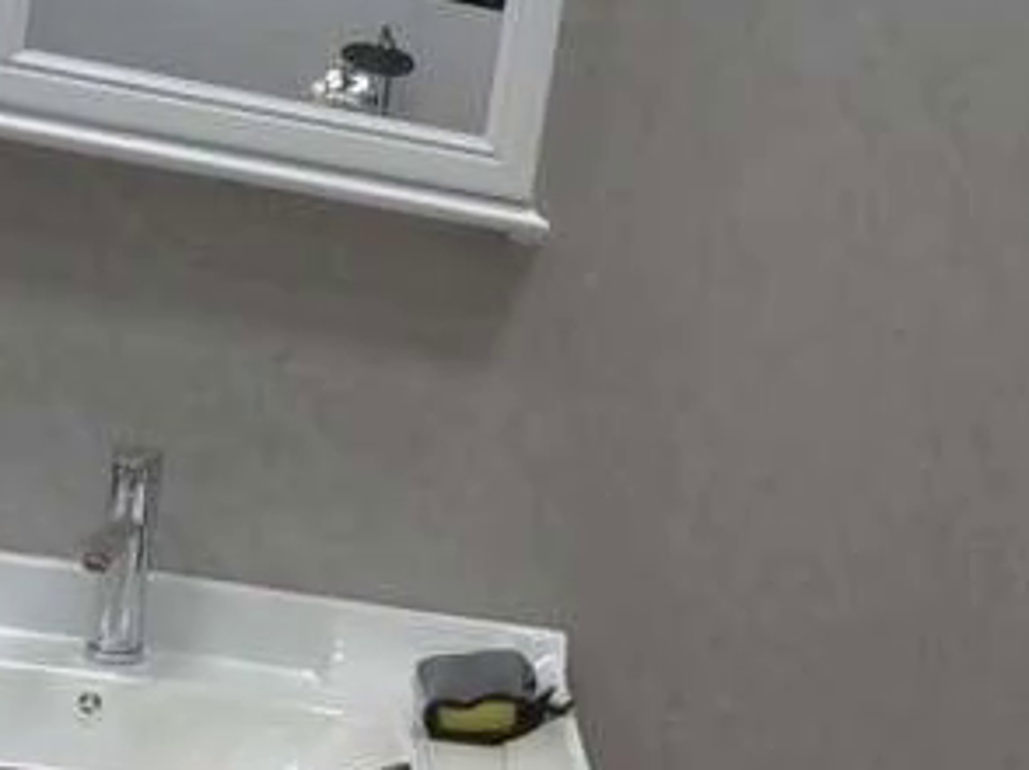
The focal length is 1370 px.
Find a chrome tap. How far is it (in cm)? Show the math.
Location: (117, 554)
Edges: (105, 663), (128, 451)
Size in pixels = √((128 - 105)² + (663 - 451)²) = 213 px
True size ≈ 19.0 cm
Depth = focal length × true size / size in pixels = 1370 × 19.0 / 213 = 122.2 cm
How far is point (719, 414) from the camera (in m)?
1.329
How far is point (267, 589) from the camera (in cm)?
127.5
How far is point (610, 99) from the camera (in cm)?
128.2
